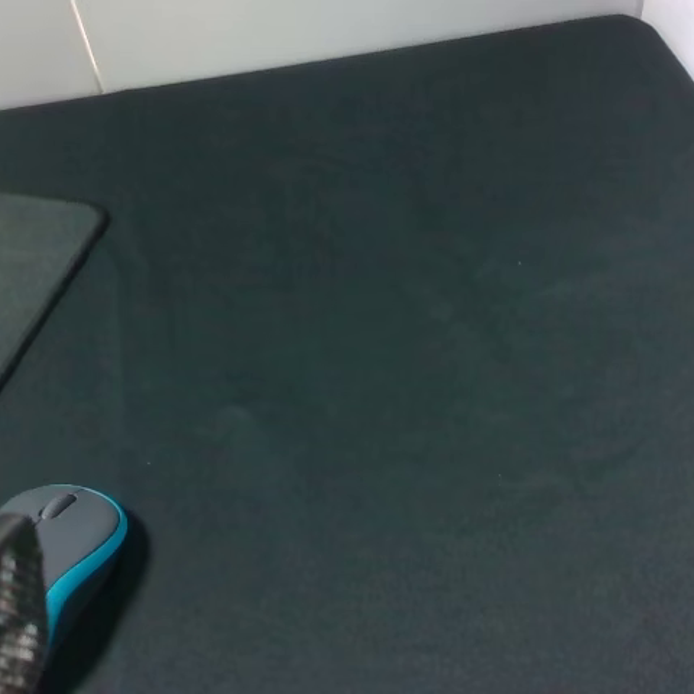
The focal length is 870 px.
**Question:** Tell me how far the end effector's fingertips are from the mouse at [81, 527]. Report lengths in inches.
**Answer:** 11.3 inches away.

